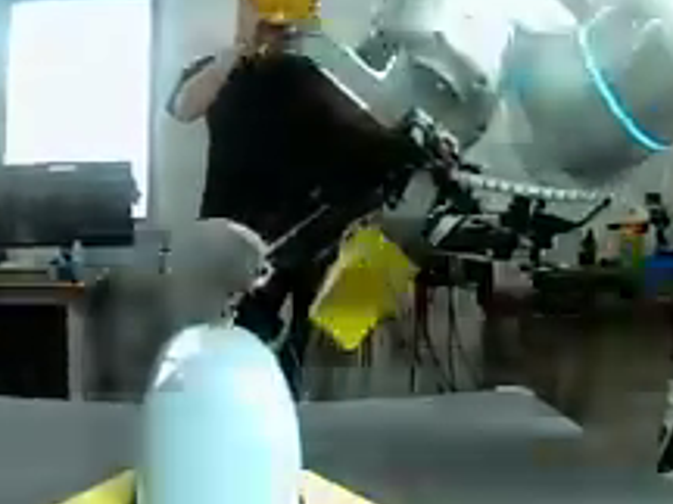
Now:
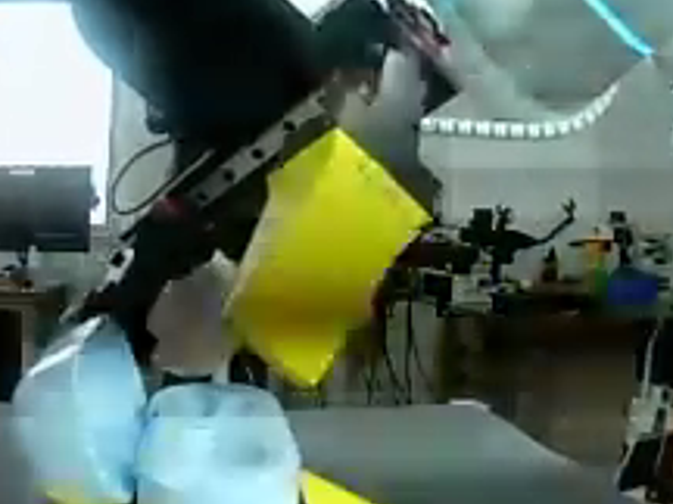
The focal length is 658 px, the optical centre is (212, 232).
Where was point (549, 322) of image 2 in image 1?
[589, 301]
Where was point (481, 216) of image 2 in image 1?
[519, 202]
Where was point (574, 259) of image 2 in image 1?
[612, 241]
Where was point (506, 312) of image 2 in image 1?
[546, 293]
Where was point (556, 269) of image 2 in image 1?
[593, 251]
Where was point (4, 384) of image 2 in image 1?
[55, 379]
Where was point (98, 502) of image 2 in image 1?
moved
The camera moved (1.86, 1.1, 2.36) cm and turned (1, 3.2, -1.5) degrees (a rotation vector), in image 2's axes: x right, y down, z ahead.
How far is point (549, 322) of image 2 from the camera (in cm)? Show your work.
Match in image 1: (589, 301)
Lens distortion: too large to triangulate
Depth ~ 140.8 cm
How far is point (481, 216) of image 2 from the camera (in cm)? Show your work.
Match in image 1: (519, 202)
Lens distortion: too large to triangulate
Depth ~ 176.9 cm
